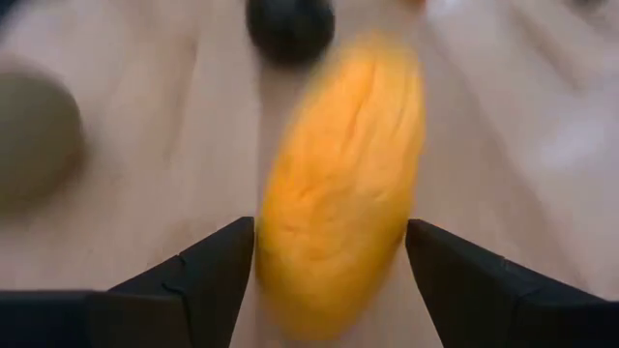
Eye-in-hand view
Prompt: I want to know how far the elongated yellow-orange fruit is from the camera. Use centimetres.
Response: Approx. 10.1 centimetres

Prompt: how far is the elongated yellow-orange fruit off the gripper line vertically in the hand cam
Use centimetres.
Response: Up: 1.5 centimetres

